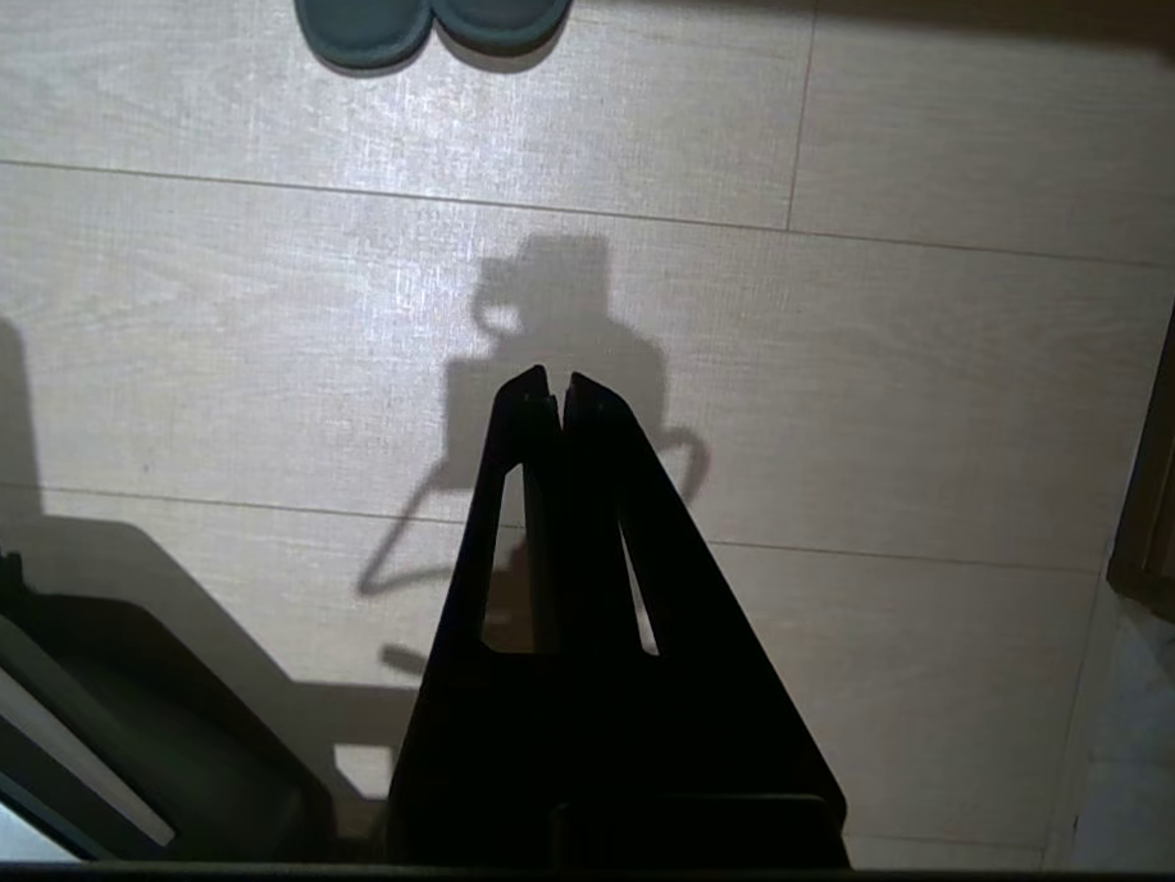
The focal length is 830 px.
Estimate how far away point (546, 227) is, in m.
0.500
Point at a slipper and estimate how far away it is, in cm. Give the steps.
Location: (356, 36)
Edges: (297, 16), (432, 16)
Apparent span = 432 - 297 = 135 px
Real span ≈ 7.7 cm
Distance from the camera = focal length * real span / apparent span = 830 * 7.7 / 135 = 47.3 cm
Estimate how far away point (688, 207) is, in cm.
49.9
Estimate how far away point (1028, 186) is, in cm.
50.1
